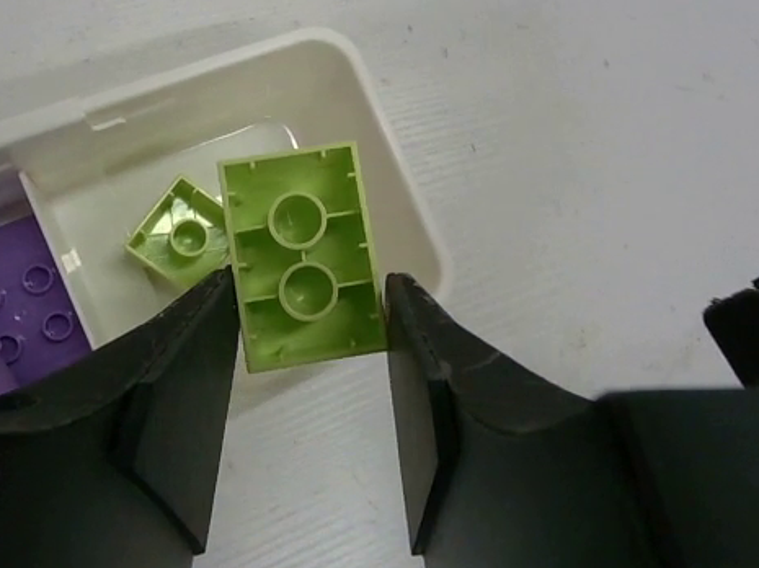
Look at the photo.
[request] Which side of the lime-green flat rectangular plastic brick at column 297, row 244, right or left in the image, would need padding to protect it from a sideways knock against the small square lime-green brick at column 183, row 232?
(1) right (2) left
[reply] 2
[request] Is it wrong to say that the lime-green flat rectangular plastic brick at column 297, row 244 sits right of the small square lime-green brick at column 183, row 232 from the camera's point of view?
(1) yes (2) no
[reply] 2
